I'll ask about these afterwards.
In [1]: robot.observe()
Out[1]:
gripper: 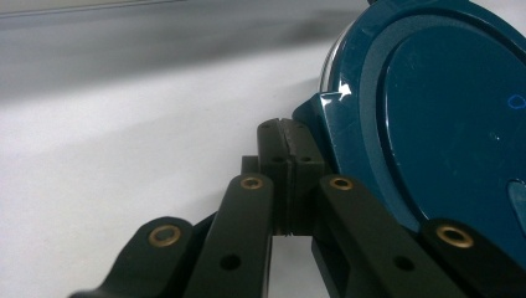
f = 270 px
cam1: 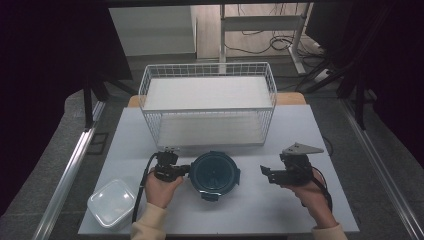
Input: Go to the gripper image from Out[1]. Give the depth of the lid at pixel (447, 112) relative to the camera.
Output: 107 mm
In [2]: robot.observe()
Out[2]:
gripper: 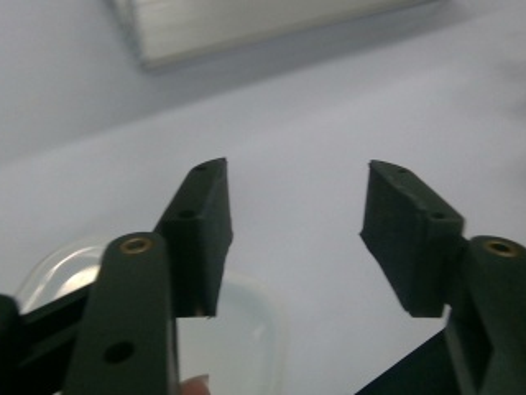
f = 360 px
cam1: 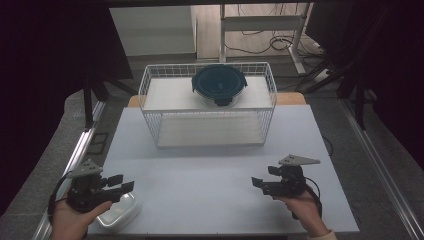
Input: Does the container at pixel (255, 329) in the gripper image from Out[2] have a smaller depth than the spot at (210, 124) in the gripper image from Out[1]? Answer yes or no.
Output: no
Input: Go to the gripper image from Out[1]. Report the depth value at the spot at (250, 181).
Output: 79 mm
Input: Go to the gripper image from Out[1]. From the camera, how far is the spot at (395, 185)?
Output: 98 mm
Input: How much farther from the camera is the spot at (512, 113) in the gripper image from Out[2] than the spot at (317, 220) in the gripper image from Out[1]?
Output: 289 mm
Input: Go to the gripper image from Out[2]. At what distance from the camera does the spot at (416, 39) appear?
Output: 391 mm
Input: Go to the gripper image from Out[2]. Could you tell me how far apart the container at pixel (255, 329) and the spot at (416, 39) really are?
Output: 354 mm
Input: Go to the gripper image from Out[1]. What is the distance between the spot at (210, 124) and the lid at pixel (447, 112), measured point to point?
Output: 112 mm
